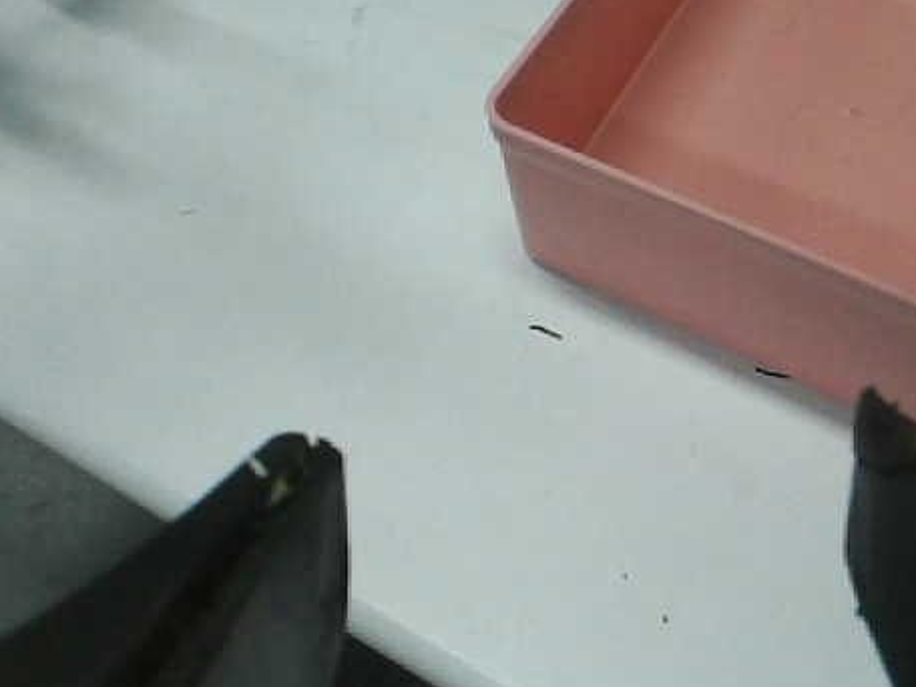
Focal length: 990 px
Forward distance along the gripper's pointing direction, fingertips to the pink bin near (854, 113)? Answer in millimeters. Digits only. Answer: 390
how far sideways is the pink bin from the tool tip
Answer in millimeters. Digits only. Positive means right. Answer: 137
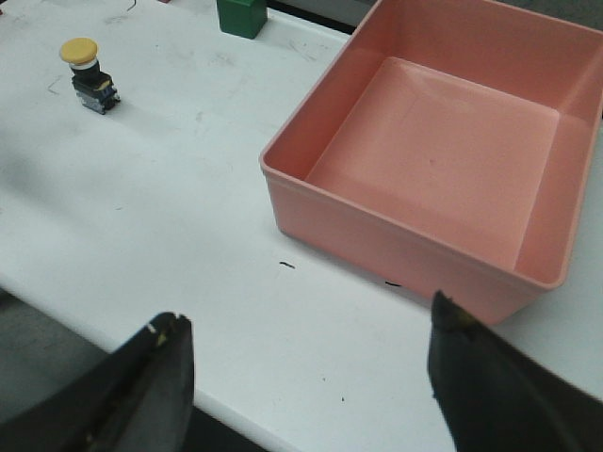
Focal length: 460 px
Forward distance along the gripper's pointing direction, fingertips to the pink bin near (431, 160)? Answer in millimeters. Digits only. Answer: 393
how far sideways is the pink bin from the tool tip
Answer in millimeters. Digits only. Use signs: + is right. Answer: 137
